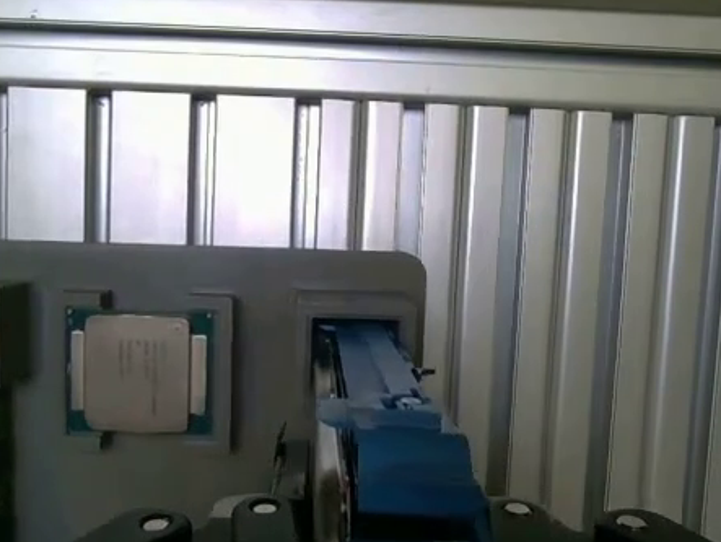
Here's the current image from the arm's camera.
- point [119, 184] range from camera: 23.6 centimeters
- point [620, 96] z distance from camera: 24.8 centimeters
- further back: point [474, 354] or point [401, 516]: point [474, 354]
- est. distance point [474, 354] to point [620, 96]: 11.3 centimeters
- depth to point [192, 355]: 22.2 centimeters
- estimated depth of point [471, 157]: 24.6 centimeters
- d(point [122, 243], point [192, 355]): 5.1 centimeters
